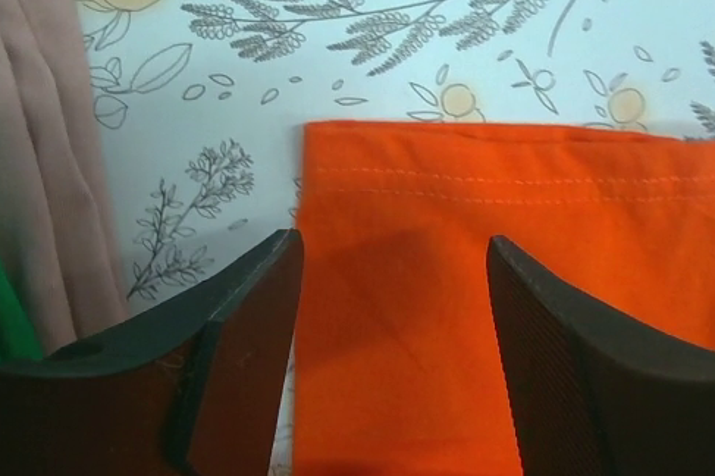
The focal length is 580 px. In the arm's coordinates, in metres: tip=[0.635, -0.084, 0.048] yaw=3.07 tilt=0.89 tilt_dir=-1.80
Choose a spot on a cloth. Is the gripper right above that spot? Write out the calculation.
Cloth: at (657, 225)
Going straight down, the gripper lands at: (374, 235)
Gap right in the image ≈ 0.092 m
Gap up in the image ≈ 0.003 m
Image right, in the arm's axes = (cos(yaw), sin(yaw)) = (cos(3.07), sin(3.07)) = (-0.997, 0.072)
Image up, in the arm's axes = (-sin(yaw), cos(yaw)) = (-0.072, -0.997)
Move = gap right * image right + gap up * image up = 0.092 * (-0.997, 0.072) + 0.003 * (-0.072, -0.997) = (-0.092, 0.004) m
Target = tip + move = (0.635, -0.084) + (-0.092, 0.004) = (0.543, -0.080) m
Length of the move = sqrt((-0.092)^2 + 0.004^2) = 0.092 m
Lined up (within 0.02 m)? 0.092 >= 0.02, so no
